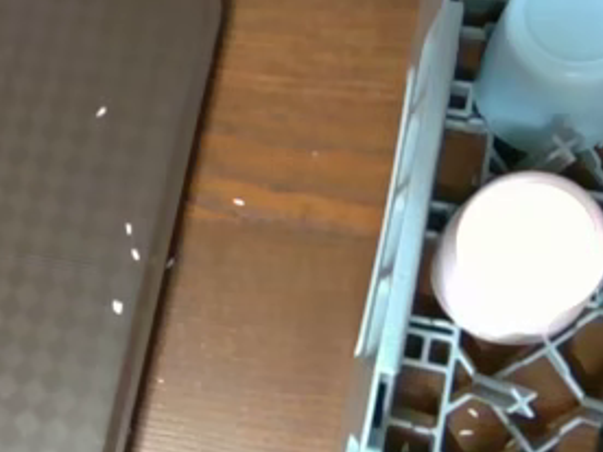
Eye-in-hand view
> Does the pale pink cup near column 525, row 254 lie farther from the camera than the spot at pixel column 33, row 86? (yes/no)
no
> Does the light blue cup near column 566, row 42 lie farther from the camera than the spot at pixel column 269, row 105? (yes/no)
no
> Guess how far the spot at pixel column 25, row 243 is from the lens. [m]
0.399 m
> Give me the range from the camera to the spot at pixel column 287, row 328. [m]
0.389 m
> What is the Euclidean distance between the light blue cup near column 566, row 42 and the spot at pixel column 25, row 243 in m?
0.298 m
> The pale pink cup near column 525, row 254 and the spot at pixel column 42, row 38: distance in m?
0.304 m
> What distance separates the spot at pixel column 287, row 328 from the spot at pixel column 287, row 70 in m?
0.147 m
